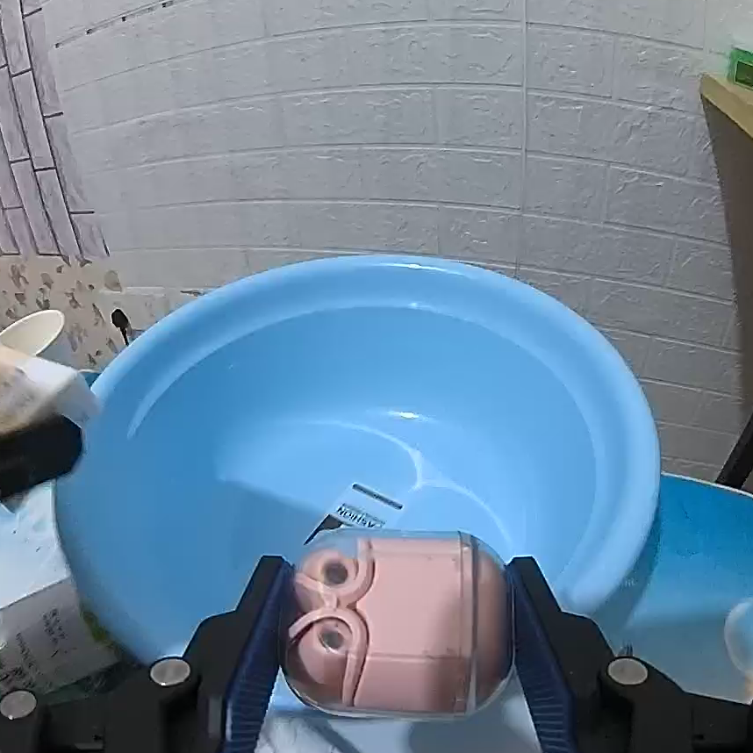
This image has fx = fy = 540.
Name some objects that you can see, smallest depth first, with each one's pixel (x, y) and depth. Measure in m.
- clear plastic box: [381, 622]; 0.095 m
- blue plastic basin: [438, 395]; 0.315 m

